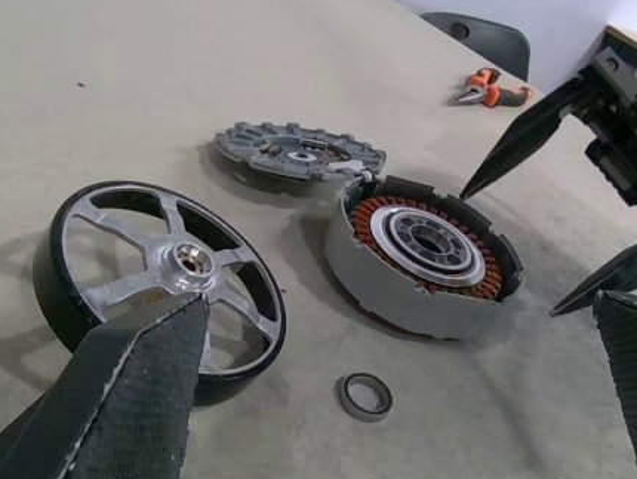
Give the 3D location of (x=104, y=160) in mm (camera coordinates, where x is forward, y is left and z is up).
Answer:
(268, 96, 35)

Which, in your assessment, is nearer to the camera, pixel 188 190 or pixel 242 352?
pixel 242 352

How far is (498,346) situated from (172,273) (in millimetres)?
152

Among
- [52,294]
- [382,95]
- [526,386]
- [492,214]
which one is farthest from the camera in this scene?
[382,95]

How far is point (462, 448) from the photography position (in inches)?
7.96

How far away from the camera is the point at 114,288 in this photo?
0.17 meters

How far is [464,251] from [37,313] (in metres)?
0.18

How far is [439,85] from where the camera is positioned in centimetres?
55.0

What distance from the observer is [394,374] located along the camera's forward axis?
22.1 cm

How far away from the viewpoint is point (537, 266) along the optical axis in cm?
32.9

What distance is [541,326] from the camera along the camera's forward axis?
28.3cm

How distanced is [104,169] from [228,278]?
89mm

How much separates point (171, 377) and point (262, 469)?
0.10m

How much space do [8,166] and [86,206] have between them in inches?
3.22

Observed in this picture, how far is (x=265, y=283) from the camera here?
0.22 m

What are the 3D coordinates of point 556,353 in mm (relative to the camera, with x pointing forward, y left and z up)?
(269, -114, -55)

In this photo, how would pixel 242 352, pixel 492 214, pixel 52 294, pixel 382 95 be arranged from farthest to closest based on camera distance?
pixel 382 95 > pixel 492 214 > pixel 242 352 > pixel 52 294

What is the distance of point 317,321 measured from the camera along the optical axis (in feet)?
0.76

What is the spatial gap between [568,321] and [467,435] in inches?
4.66

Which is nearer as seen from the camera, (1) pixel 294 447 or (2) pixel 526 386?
(1) pixel 294 447

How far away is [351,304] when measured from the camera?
0.25 m

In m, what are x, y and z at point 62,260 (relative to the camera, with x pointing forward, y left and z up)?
(0.162, 0.070, -0.006)

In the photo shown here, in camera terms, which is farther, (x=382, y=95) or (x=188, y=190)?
(x=382, y=95)
